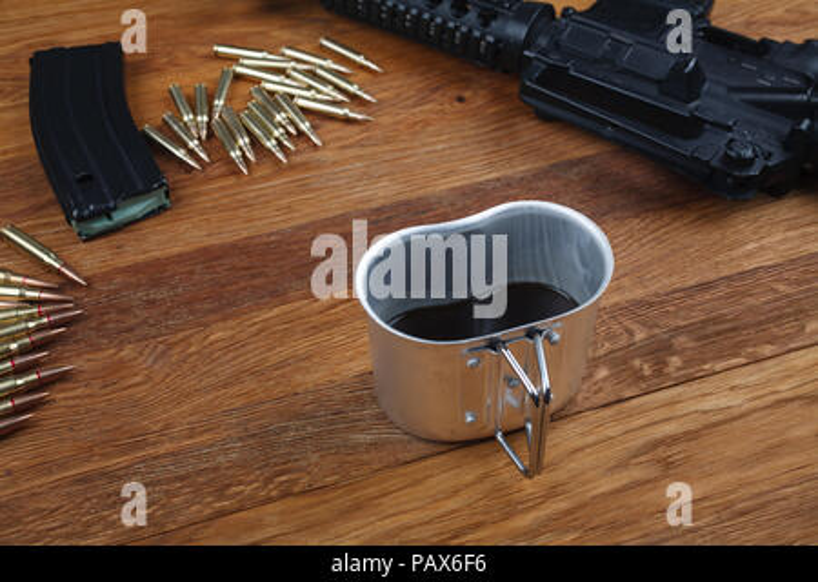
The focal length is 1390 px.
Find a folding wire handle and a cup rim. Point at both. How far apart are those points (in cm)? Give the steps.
Folding wire handle: at (537, 399), depth: about 67.2 cm
Cup rim: at (464, 224), depth: about 73.6 cm
Offset across the image: about 9.3 cm
Depth offset = 73.6 - 67.2 = 6.4 cm
Straight-line distance = sqrt(offset across the image^2 + depth offset^2) = sqrt(9.3^2 + 6.4^2) = 11.3 cm
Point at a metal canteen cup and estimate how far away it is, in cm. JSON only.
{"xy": [504, 355], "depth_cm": 68.9}
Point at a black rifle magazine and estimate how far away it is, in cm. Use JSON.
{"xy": [91, 140], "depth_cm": 93.6}
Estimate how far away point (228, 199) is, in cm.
91.6
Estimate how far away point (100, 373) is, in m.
0.803
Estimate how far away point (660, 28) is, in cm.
93.8
